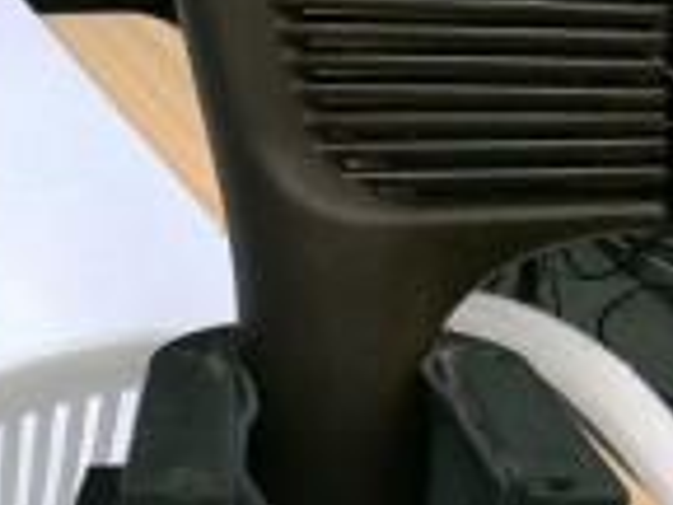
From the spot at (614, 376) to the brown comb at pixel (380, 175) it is 0.063 m.
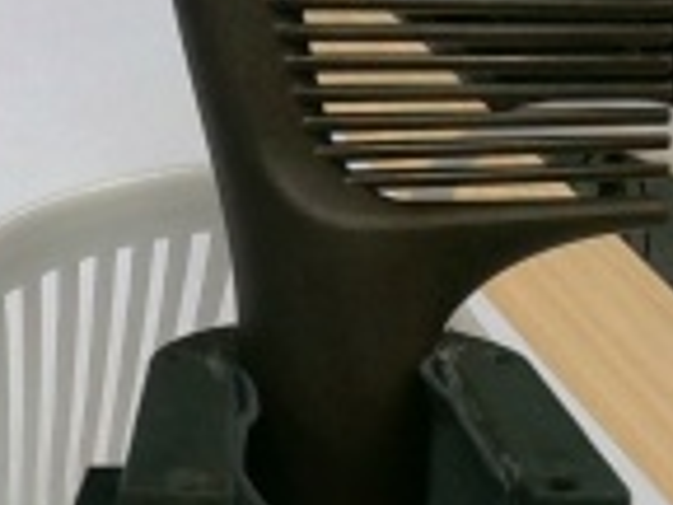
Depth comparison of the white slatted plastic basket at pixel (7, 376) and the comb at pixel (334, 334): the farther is the white slatted plastic basket.
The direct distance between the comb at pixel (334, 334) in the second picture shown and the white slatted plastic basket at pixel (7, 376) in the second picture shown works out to 0.083 m.
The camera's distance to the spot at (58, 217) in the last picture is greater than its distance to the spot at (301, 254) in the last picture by 0.062 m.
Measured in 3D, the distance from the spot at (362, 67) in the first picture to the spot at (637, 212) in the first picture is 0.028 m.
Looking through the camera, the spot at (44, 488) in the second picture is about 0.176 m away.
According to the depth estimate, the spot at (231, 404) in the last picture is 0.085 m from the camera.
